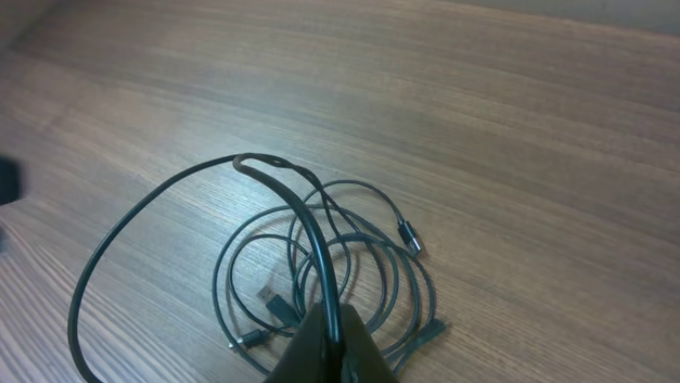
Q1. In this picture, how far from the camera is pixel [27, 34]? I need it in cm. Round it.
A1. I'd say 63cm.

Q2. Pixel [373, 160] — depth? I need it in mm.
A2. I'd estimate 370mm.

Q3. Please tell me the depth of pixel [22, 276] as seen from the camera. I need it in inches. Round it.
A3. Estimated at 15in.

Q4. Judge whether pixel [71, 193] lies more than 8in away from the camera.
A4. yep

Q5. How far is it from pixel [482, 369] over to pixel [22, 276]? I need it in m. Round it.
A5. My estimate is 0.48m.

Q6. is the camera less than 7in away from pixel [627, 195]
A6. nope

